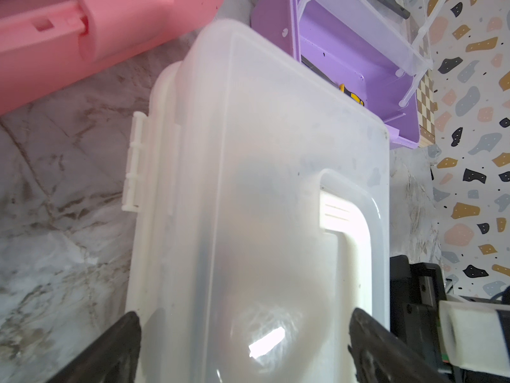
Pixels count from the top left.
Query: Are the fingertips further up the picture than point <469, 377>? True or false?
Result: true
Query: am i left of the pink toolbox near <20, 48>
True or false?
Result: false
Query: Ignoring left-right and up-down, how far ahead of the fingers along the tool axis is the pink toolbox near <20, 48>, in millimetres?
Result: ~47 millimetres
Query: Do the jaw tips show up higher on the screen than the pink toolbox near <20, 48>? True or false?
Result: false
